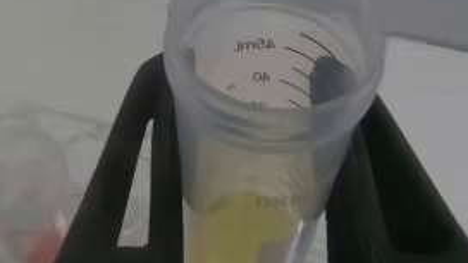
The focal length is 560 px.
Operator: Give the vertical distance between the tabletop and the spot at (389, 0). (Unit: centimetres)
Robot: It's 2.9cm up.
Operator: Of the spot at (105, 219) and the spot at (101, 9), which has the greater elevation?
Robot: The spot at (105, 219) is higher.
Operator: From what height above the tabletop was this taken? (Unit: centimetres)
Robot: It's 27.6cm up.
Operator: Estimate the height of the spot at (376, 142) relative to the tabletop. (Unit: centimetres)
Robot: Its height is 19.5cm.
